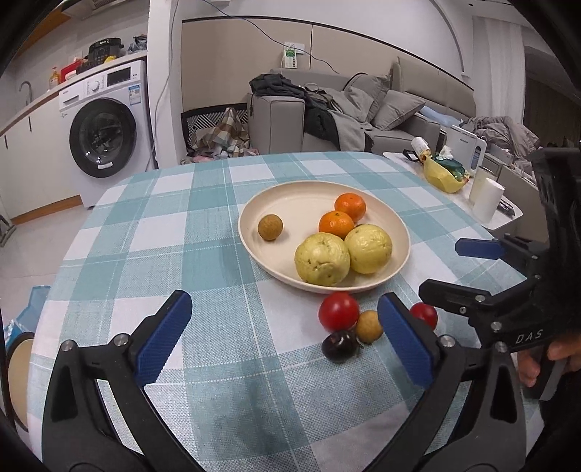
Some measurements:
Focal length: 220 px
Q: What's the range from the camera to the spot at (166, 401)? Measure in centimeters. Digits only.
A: 12.6
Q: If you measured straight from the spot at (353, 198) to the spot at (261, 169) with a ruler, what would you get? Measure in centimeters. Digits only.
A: 24.4
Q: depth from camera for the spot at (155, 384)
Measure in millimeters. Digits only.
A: 136
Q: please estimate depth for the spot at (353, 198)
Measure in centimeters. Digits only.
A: 31.9
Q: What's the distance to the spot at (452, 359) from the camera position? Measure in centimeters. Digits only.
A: 5.1
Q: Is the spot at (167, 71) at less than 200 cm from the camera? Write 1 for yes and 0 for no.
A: 1
